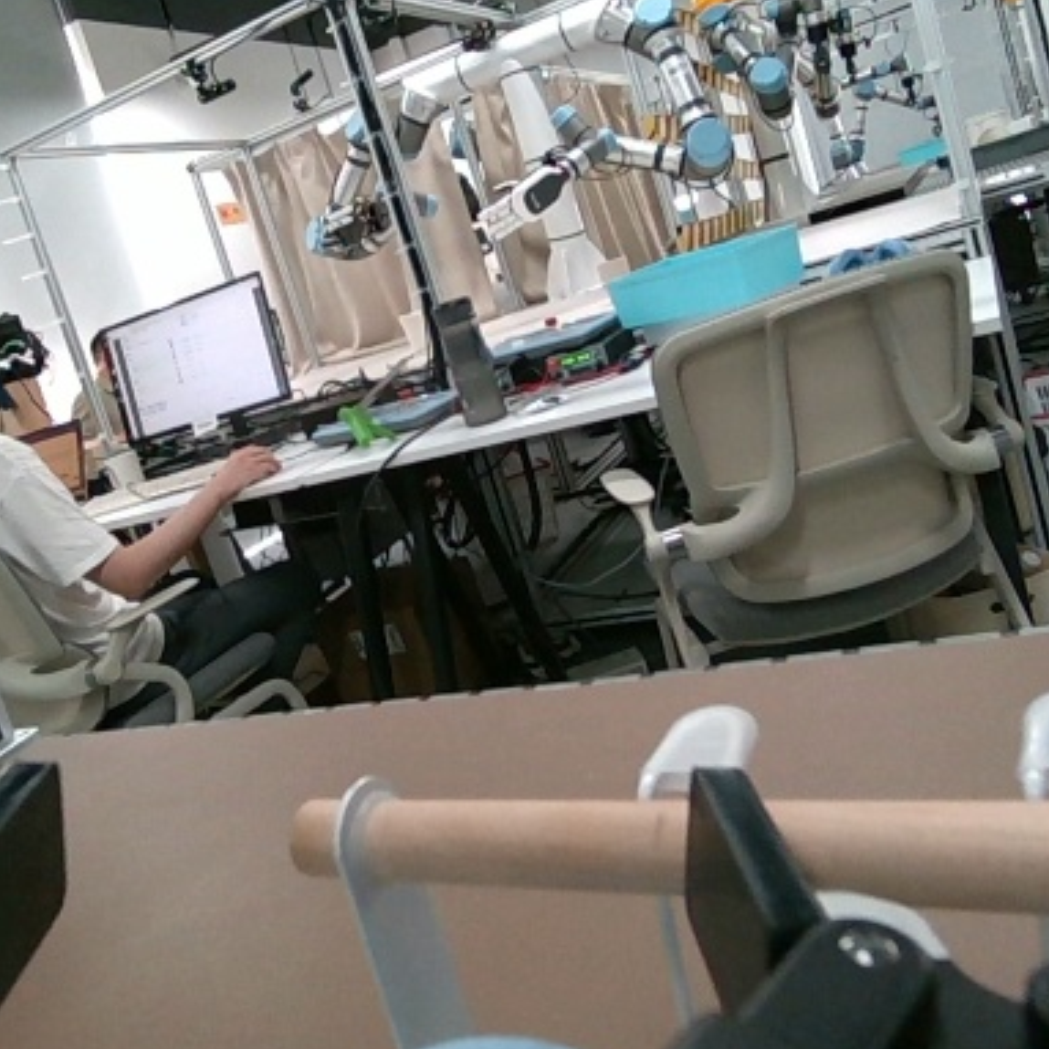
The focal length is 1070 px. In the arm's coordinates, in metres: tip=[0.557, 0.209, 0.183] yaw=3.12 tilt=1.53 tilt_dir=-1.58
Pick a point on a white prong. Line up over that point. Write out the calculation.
White prong: at (398, 938)
Where the gripper would land: below the image
Gap right in the image ≈ -0.006 m
Gap up in the image ≈ 0.020 m
Image right, in the arm's axes = (cos(yaw), sin(yaw)) = (cos(3.12), sin(3.12)) = (-1.000, 0.022)
Image up, in the arm's axes = (-sin(yaw), cos(yaw)) = (-0.022, -1.000)
Move = gap right × image right + gap up × image up = -0.006 × (-1.000, 0.022) + 0.020 × (-0.022, -1.000) = (0.006, -0.020) m
Goal = tip + move = (0.557, 0.209) + (0.006, -0.020) = (0.563, 0.189) m
Length of the move = √(0.006² + (-0.020)²) = 0.021 m
Already lined up (within 0.02 m)? 0.021 ≥ 0.02, so no
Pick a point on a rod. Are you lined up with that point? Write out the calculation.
Rod: at (929, 844)
Where the gripper would land: below the image
Gap right in the image ≈ 0.073 m
Gap up in the image ≈ -0.029 m (measured parallel to the ground, though from here the point appears above the landing spot)
Image right, in the arm's axes = (cos(yaw), sin(yaw)) = (cos(3.12), sin(3.12)) = (-1.000, 0.022)
Image up, in the arm's axes = (-sin(yaw), cos(yaw)) = (-0.022, -1.000)
Move = gap right × image right + gap up × image up = 0.073 × (-1.000, 0.022) + (-0.029) × (-0.022, -1.000) = (-0.072, 0.031) m
Goal = tip + move = (0.557, 0.209) + (-0.072, 0.031) = (0.485, 0.240) m
Length of the move = √((-0.072)² + 0.031²) = 0.078 m
Lined up (within 0.02 m)? 0.078 ≥ 0.02, so no
